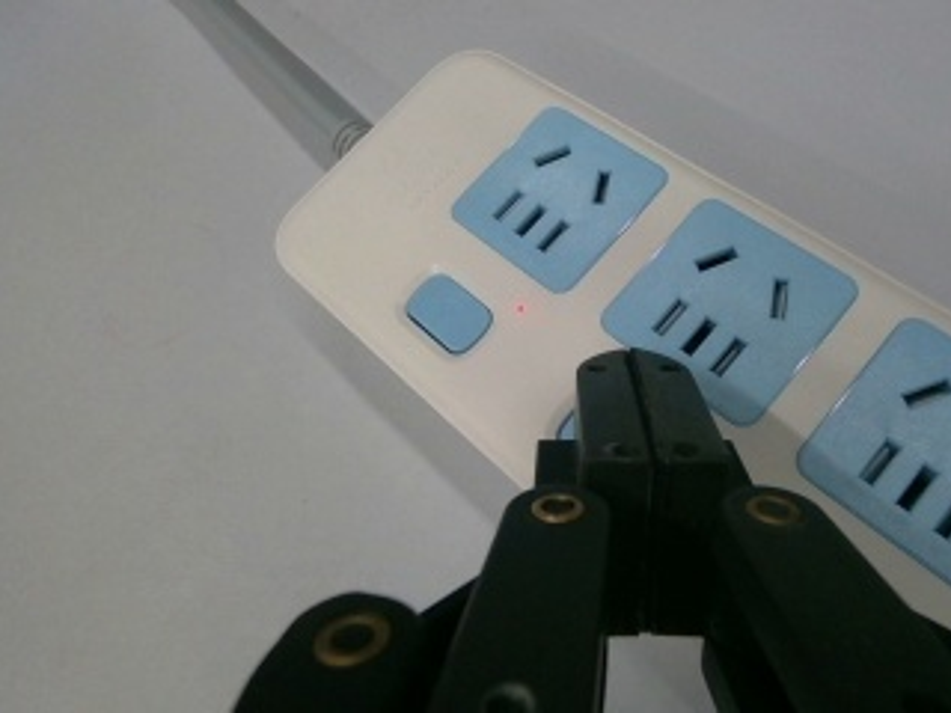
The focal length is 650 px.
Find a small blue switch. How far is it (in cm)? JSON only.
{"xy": [450, 313], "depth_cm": 12.7}
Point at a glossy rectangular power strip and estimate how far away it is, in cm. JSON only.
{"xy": [512, 242], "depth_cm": 12.9}
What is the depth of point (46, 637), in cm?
15.2
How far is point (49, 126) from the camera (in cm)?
21.9
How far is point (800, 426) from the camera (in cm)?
10.5
